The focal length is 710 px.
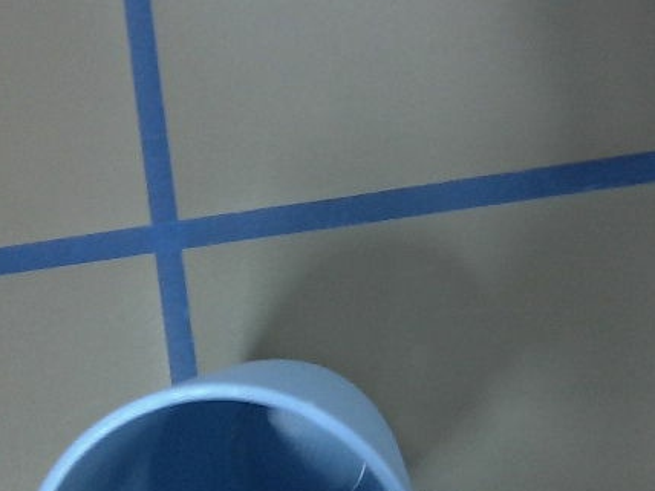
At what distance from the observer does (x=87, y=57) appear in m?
0.26

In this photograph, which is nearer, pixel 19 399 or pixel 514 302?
pixel 514 302

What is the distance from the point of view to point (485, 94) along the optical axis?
0.23 metres

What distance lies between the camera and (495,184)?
0.23 meters

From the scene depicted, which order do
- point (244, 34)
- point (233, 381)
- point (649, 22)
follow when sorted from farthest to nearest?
point (244, 34), point (649, 22), point (233, 381)

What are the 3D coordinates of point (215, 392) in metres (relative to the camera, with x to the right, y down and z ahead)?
(-0.024, 0.031, 0.148)

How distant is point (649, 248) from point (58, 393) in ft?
0.69

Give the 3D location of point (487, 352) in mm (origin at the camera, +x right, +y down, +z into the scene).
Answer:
(53, 36, 233)

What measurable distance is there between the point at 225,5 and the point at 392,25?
0.06 m

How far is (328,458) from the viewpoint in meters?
0.23

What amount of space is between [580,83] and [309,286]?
111 mm

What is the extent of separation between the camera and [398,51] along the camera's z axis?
237 millimetres

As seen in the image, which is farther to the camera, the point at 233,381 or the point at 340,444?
the point at 340,444

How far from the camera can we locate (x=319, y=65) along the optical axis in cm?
24.1

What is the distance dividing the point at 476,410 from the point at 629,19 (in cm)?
13.5

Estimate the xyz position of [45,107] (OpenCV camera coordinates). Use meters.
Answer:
(-0.100, -0.048, 0.258)

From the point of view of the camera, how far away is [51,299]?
25.9 centimetres

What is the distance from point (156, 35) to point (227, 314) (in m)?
0.10

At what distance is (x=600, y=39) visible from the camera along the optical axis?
0.23 metres

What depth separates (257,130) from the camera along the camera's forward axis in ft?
0.81

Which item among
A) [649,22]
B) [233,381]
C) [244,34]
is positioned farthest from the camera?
[244,34]

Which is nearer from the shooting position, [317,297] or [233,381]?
[233,381]

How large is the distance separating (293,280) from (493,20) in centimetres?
10.8
